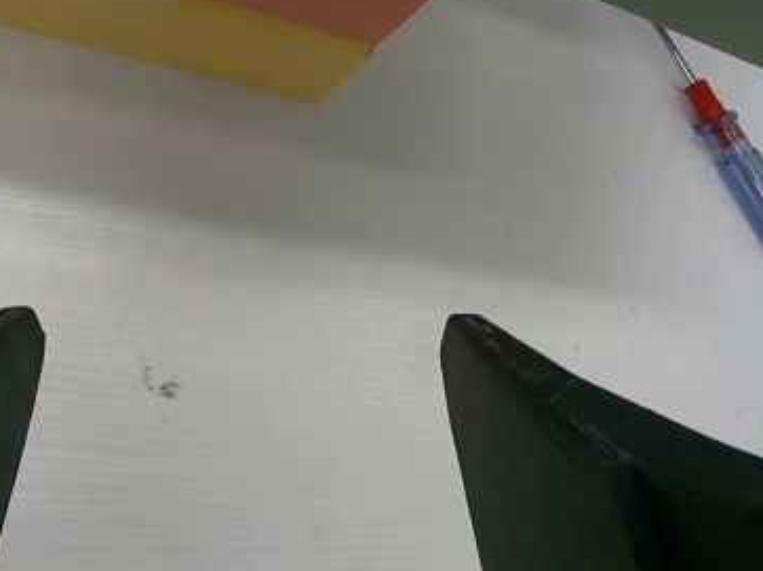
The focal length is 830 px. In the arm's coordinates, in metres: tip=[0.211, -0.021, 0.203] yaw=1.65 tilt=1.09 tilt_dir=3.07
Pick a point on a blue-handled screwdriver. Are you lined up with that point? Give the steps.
Blue-handled screwdriver: pixel (755, 188)
Going straight down, the gripper lands at: (125, 359)
Error right in the image ≈ 0.317 m
Error up in the image ≈ 0.090 m
Image right, in the arm's axes = (cos(yaw), sin(yaw)) = (cos(1.65), sin(1.65)) = (-0.079, 0.997)
Image up, in the arm's axes = (-sin(yaw), cos(yaw)) = (-0.997, -0.079)
Move = error right × image right + error up × image up = 0.317 × (-0.079, 0.997) + 0.090 × (-0.997, -0.079) = (-0.115, 0.309) m
Goal = tip + move = (0.211, -0.021) + (-0.115, 0.309) = (0.096, 0.288) m
Length of the move = √((-0.115)² + 0.309²) = 0.330 m
Lined up (within 0.02 m)? 0.330 ≥ 0.02, so no
